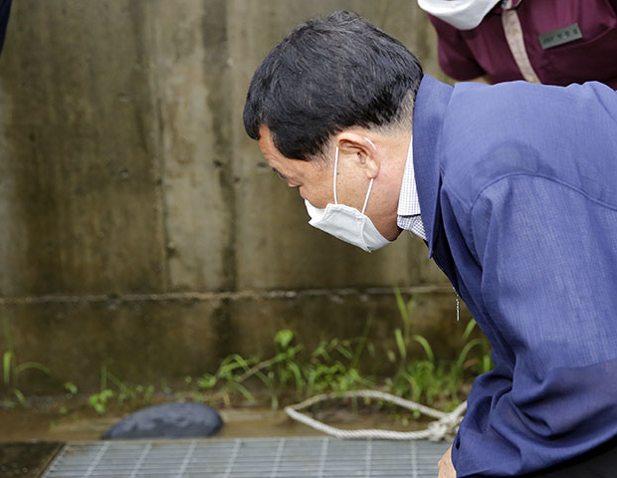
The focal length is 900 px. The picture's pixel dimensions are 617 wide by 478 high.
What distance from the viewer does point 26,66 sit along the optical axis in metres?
3.74

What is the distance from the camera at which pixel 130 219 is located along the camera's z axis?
12.7 feet

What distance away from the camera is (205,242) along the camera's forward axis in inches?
154

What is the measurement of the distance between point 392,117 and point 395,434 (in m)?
1.92

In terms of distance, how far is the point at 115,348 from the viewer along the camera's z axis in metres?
4.02

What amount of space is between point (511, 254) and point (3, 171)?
2.93 meters

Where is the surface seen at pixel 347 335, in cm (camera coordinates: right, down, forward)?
(17, 42, 397)

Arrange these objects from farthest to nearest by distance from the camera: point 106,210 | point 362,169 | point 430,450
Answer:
point 106,210 → point 430,450 → point 362,169

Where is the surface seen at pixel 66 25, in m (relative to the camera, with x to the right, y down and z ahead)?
(-1.00, -0.88, 3.71)

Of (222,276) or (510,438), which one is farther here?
(222,276)

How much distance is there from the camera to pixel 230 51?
3.71 m

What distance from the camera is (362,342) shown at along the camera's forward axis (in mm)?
3964

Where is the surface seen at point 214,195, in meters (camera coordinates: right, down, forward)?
(-0.40, -0.19, 3.85)

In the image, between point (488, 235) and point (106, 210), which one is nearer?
point (488, 235)

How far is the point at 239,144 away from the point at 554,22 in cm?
160

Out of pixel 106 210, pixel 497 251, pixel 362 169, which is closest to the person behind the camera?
pixel 497 251

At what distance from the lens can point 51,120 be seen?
3.79 m

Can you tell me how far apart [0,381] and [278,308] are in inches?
51.2

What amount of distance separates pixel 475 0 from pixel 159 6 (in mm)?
1605

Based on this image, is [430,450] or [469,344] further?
[469,344]

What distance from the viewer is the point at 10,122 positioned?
379cm

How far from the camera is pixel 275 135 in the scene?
1708 mm

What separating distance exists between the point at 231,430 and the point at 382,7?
1.83 metres
